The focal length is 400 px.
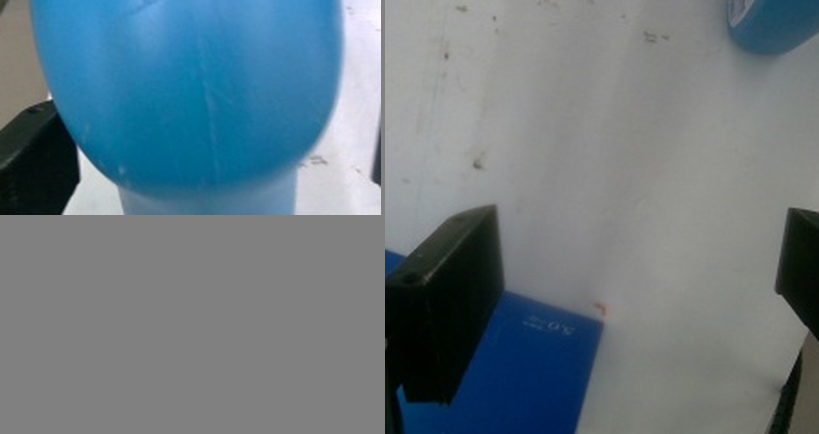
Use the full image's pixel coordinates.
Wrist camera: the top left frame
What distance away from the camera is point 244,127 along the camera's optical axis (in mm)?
64

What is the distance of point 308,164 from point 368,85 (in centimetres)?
7.4

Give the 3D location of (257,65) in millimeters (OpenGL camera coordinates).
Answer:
(11, 7, -68)

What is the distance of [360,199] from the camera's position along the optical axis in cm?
20.2

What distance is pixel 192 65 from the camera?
0.218 feet

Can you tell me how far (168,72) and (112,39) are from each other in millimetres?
11

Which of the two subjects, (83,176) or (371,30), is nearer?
(83,176)

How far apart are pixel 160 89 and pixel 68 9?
0.02 metres

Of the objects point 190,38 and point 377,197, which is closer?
point 190,38

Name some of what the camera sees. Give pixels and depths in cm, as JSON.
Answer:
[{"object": "bottle", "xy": [187, 43], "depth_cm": 6.5}]

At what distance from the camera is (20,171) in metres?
0.07

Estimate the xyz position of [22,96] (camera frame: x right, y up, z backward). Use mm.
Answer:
(-486, 33, -1157)

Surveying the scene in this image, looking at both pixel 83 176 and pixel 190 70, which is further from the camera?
pixel 83 176

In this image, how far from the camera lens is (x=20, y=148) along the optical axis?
7.3cm

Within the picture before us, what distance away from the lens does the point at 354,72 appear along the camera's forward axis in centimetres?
25.9

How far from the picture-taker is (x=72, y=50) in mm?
71

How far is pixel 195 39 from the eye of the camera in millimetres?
65
